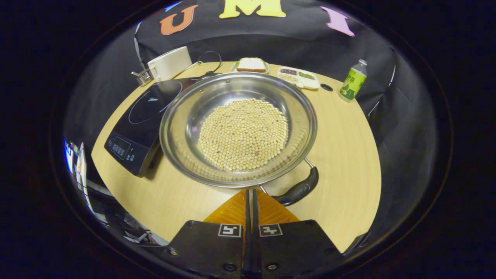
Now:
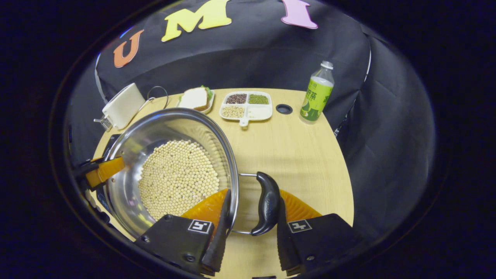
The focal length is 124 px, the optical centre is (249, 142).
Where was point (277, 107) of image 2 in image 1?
[321, 85]
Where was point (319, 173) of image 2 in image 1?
[355, 134]
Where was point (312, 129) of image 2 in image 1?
[348, 106]
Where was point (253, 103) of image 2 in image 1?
[303, 77]
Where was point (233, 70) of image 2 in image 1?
[283, 52]
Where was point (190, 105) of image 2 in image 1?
[250, 67]
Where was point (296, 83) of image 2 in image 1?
[333, 74]
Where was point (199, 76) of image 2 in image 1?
[251, 52]
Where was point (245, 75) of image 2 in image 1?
[292, 59]
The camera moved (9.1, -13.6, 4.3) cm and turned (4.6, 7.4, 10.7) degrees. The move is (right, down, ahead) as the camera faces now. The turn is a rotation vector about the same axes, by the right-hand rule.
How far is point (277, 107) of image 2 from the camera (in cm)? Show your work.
In image 1: (321, 85)
Lens distortion: too large to triangulate
Depth by eye ~ 39.2 cm
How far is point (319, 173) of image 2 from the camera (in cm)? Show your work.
In image 1: (355, 134)
Lens distortion: too large to triangulate
Depth by eye ~ 25.0 cm
